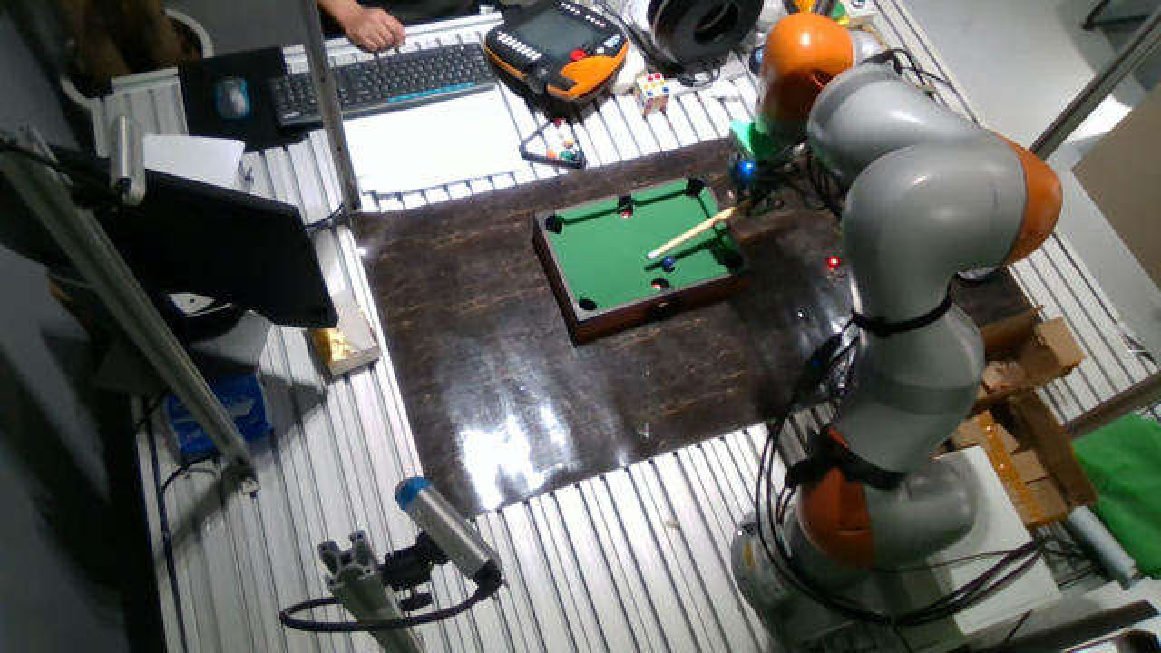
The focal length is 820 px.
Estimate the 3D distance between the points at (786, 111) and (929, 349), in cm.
46.2
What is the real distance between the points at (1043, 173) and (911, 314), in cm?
18.7
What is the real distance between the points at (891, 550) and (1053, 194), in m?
0.428
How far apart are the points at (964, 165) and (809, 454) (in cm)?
38.1
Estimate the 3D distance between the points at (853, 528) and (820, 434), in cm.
11.5
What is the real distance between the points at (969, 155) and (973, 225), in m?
0.078
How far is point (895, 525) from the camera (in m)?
0.946
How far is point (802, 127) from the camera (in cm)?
120.9
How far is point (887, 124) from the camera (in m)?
0.930
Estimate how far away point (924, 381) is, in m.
0.879
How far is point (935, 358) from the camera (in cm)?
86.5
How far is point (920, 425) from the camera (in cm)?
90.0
